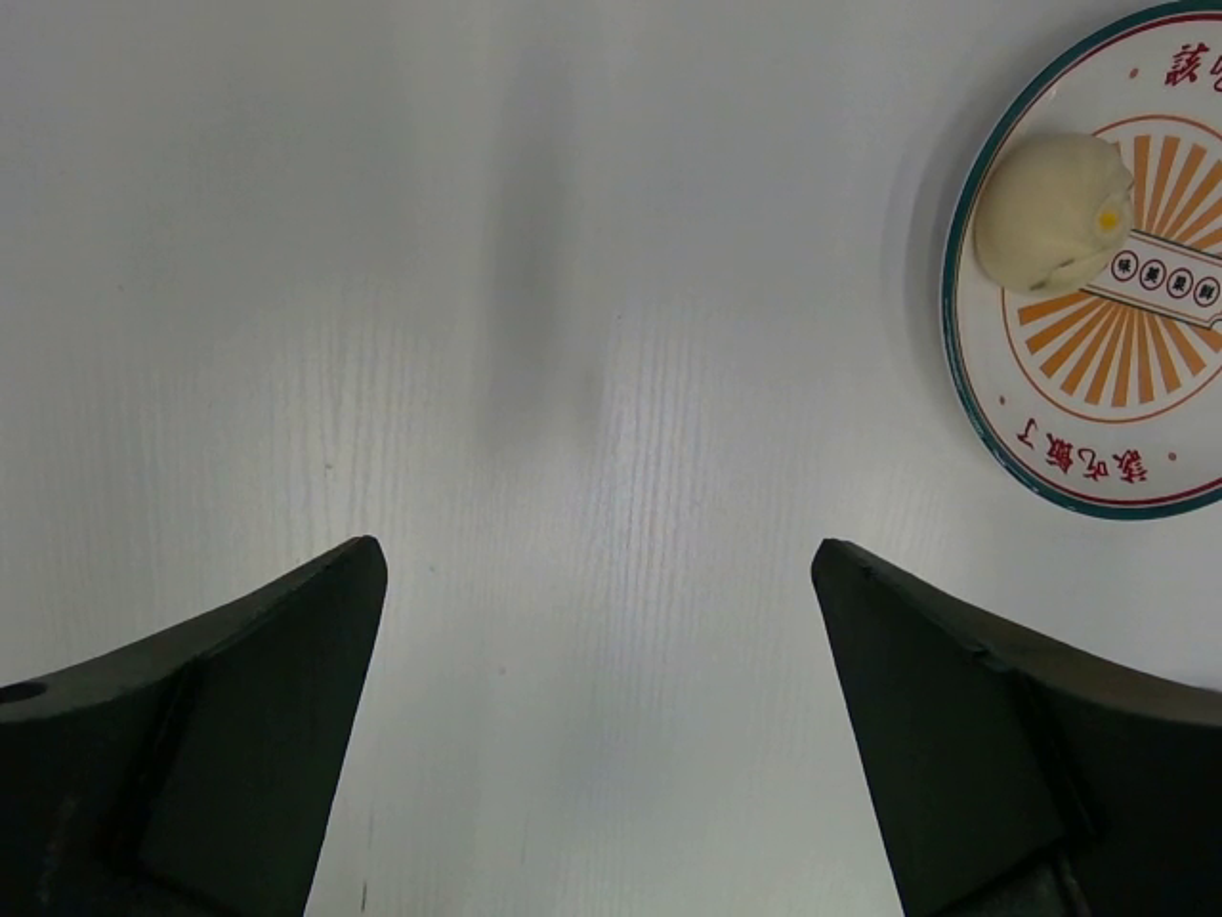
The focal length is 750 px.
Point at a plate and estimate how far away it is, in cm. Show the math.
Pixel: (1089, 386)
Edges: (1081, 42), (1081, 511)
Size in pixels = 511 - 42 = 469 px
Actual size ≈ 18.0 cm
Depth = focal length × actual size / size in pixels = 750 × 18.0 / 469 = 28.8 cm
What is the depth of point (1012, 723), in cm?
8.0
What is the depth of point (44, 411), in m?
0.268
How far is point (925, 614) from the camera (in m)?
0.103
